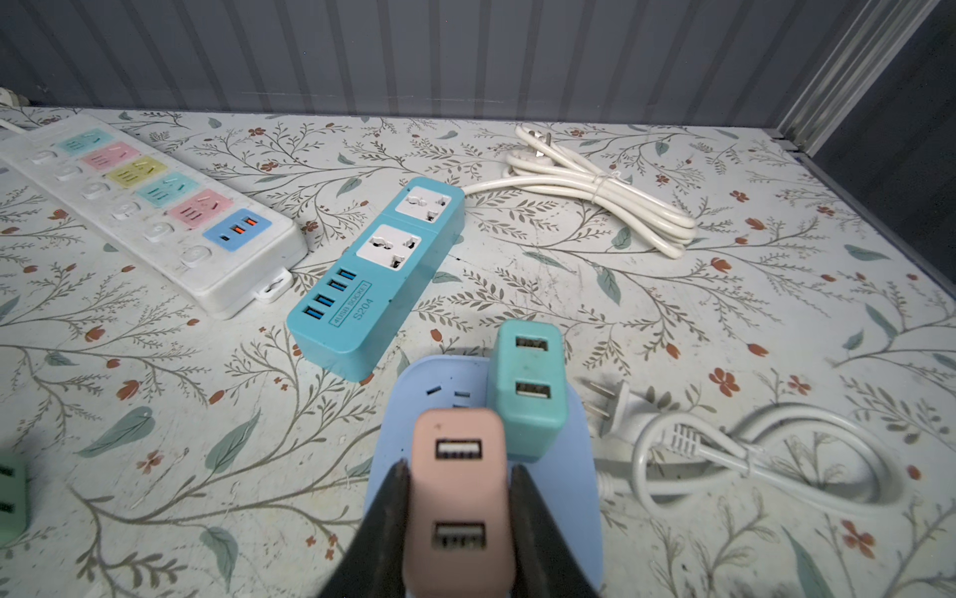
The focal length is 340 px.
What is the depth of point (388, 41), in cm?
39.4
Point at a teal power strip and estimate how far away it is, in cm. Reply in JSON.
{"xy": [346, 318], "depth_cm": 19.1}
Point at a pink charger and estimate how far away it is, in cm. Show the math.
Position in the image: (459, 546)
Edge pixels: (409, 503), (508, 503)
Span in pixels = 508 − 409 = 99 px
Real span ≈ 2.3 cm
Distance from the camera = focal length × real span ÷ span in pixels = 340 × 2.3 ÷ 99 = 7.9 cm
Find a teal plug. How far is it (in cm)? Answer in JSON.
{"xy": [526, 372], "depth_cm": 12.3}
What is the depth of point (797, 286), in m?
0.256
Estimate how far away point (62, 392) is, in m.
0.193
